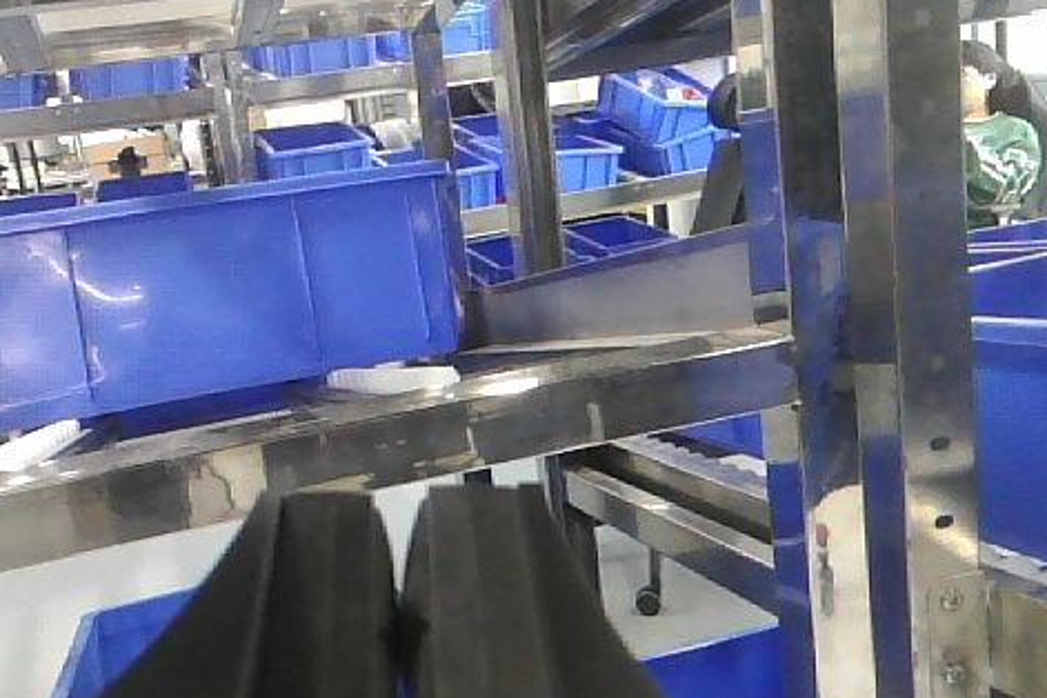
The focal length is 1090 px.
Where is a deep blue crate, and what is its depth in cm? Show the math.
Position in the image: (41, 314)
Edge pixels: (166, 196), (200, 393)
Size in pixels = sqrt((200 - 166)^2 + (393 - 196)^2) = 200 px
True size ≈ 16.5 cm
Distance from the camera = focal length * true size / size in pixels = 1090 * 16.5 / 200 = 89.9 cm
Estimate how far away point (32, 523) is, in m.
0.500
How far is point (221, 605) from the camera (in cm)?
9.2
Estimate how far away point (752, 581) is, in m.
0.878
